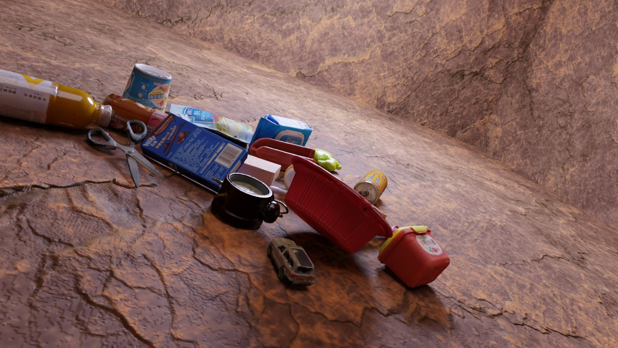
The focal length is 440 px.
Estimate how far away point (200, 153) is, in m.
0.729
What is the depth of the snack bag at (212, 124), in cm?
101.3
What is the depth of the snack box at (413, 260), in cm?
70.3
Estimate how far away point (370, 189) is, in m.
0.974
